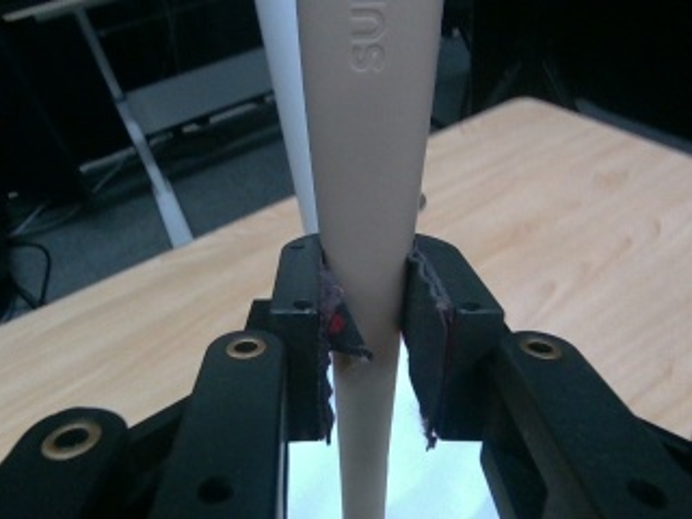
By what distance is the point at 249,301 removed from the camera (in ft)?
1.32

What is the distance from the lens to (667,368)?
307 millimetres

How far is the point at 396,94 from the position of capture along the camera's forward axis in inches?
2.88

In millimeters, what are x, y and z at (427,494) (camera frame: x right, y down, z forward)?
(44, 129, 259)

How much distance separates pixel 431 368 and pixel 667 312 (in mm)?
331

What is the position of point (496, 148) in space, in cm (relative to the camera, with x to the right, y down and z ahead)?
(16.5, -12.3, 52.6)

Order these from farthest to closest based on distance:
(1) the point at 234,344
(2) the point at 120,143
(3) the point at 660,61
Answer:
1. (2) the point at 120,143
2. (3) the point at 660,61
3. (1) the point at 234,344

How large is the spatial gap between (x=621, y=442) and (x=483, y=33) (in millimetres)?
1549

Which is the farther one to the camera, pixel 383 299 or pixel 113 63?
pixel 113 63

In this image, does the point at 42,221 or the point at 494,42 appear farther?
the point at 42,221

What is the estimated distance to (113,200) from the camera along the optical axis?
1.66 m

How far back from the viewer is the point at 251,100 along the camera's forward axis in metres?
1.59

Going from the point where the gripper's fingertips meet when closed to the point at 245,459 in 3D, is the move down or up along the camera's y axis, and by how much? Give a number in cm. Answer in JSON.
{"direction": "down", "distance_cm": 2.0}

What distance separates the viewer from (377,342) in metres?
0.10

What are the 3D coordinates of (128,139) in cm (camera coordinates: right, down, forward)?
(-87.7, -48.4, 184.5)

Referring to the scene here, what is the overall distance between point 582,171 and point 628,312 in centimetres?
18.1

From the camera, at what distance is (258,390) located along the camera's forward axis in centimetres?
6.1

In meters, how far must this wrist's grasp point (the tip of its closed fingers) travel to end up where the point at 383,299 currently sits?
0.02

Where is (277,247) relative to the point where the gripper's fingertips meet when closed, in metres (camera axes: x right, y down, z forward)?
(-0.070, -0.013, 0.340)

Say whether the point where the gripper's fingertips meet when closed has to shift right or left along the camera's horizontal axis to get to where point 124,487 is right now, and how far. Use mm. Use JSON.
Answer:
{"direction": "left", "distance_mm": 32}

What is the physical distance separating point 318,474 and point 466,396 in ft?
0.73

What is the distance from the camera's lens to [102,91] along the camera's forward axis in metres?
1.70

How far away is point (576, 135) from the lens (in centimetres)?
52.1

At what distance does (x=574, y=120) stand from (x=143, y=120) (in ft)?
4.23

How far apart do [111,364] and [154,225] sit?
1.24 meters

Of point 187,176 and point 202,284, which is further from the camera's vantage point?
point 187,176

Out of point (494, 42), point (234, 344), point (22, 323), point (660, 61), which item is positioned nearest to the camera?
point (234, 344)
